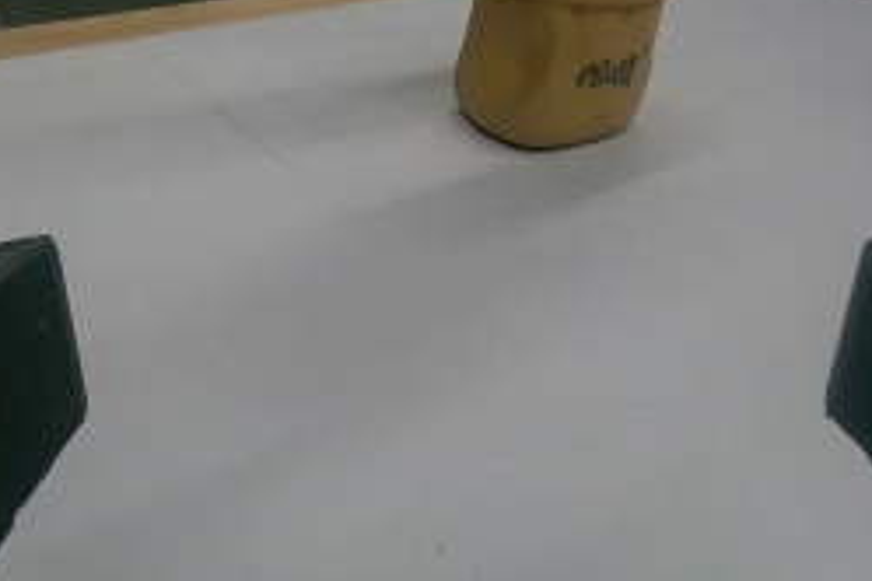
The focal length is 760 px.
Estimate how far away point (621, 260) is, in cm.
25.8
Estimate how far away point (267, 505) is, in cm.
17.1
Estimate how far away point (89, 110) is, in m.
0.318
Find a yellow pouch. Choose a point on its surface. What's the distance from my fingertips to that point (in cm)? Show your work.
Where the fingertips would meet: at (451, 279), depth ~ 10.8 cm
Yellow pouch: at (555, 71), depth ~ 29.7 cm
Forward = object depth - fingertip depth = 29.7 - 10.8 = 18.9 cm
Right of the fingertips ~ 4.9 cm
Down from the fingertips ~ -9.0 cm
Straight-line distance = sqrt(forward**2 + right**2 + down**2) = sqrt(18.9**2 + 4.9**2 + (-9.0)**2) = 21.5 cm
